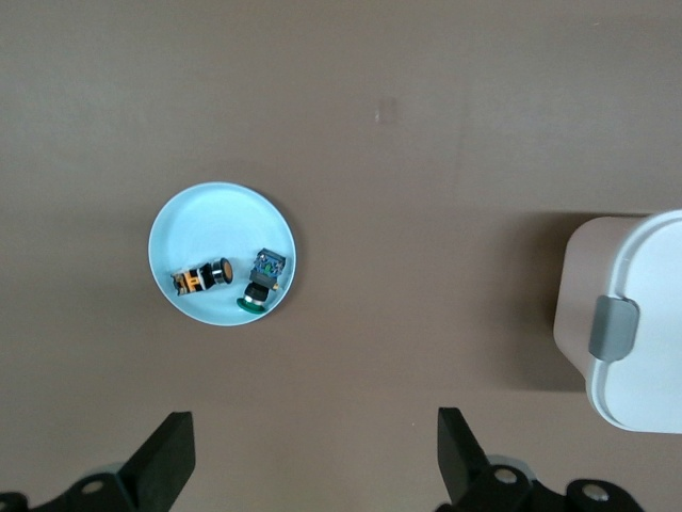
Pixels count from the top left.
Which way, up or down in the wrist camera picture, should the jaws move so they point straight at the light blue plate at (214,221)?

To point straight at the light blue plate at (214,221), the robot's hand shifts in its camera picture up.

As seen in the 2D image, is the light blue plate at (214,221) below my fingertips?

No.

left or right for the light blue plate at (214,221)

To reach the light blue plate at (214,221), the hand has to go left.

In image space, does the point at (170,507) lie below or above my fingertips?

In the camera image, the point at (170,507) is below the fingertips.

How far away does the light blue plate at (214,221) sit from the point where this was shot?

In camera coordinates, the light blue plate at (214,221) has a depth of 527 mm.

